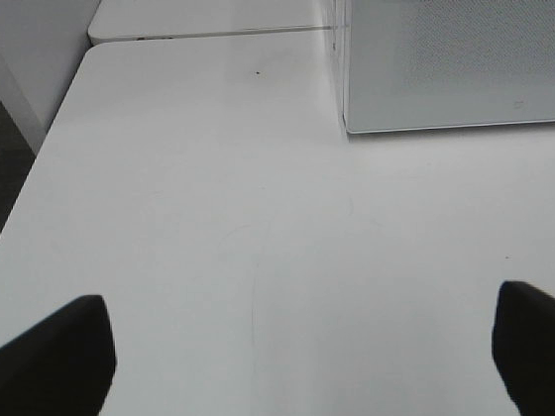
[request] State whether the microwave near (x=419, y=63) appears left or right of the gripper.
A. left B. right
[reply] B.
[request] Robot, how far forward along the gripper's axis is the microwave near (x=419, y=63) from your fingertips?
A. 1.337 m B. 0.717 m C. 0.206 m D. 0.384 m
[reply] D.
